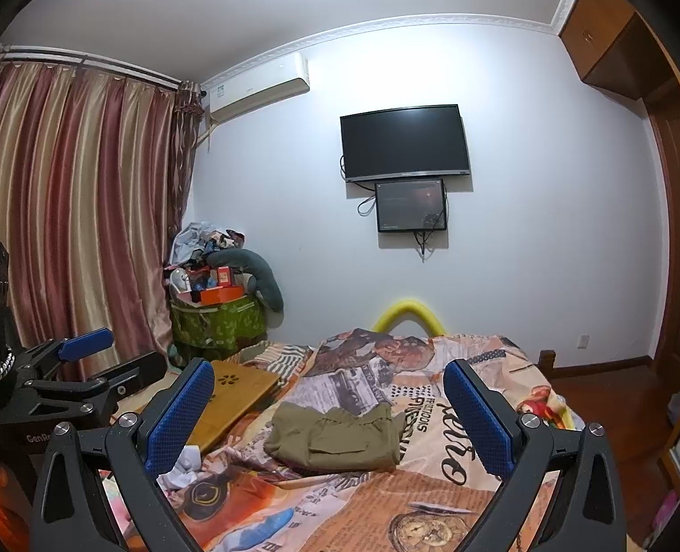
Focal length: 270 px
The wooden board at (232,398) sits 0.78 metres from the camera.
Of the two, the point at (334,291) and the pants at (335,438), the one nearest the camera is the pants at (335,438).
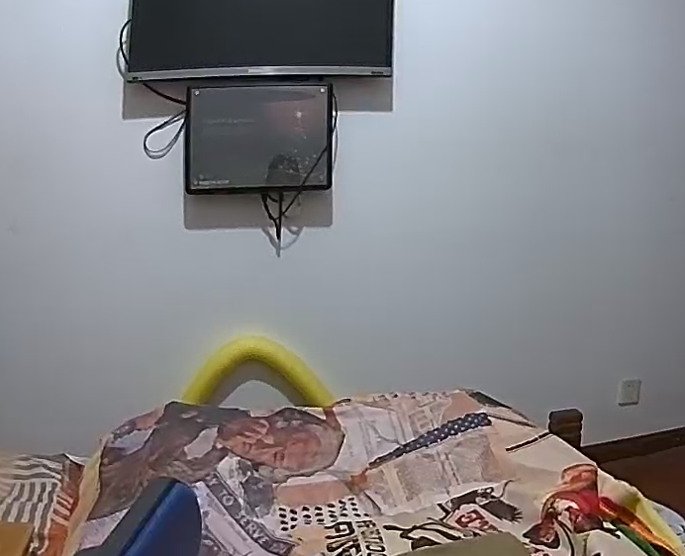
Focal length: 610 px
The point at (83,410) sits 1.71 metres from the camera.
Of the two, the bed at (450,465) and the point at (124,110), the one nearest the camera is the bed at (450,465).
